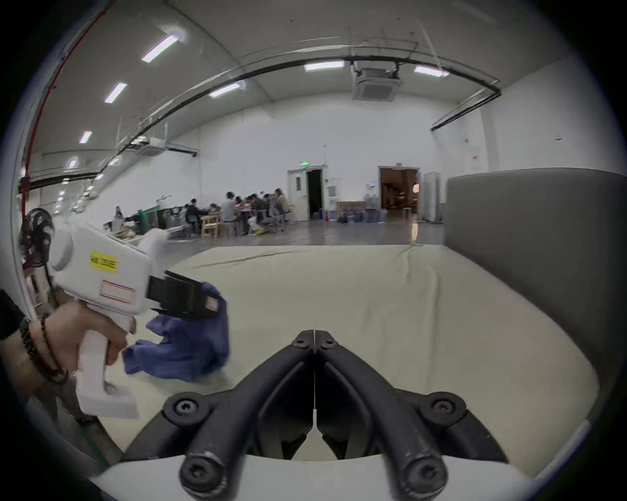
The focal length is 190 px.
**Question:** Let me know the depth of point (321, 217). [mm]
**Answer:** 7572 mm

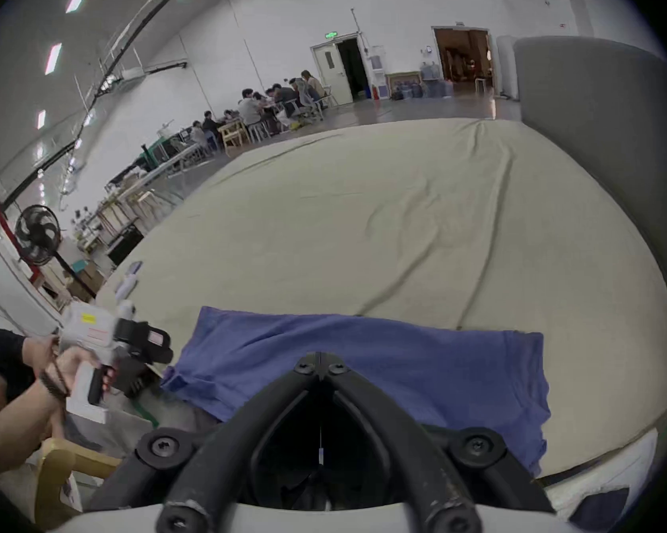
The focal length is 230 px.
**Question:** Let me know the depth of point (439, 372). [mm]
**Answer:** 236 mm

